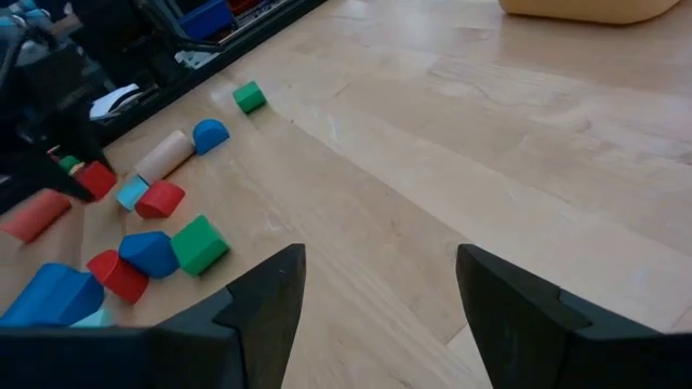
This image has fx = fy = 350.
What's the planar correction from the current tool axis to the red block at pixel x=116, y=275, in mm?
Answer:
168mm to the left; 78mm down
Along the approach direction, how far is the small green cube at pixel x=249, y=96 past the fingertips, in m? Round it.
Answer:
0.31m
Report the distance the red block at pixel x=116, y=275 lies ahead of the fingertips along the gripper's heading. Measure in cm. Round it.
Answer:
11cm
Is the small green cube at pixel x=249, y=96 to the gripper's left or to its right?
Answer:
left
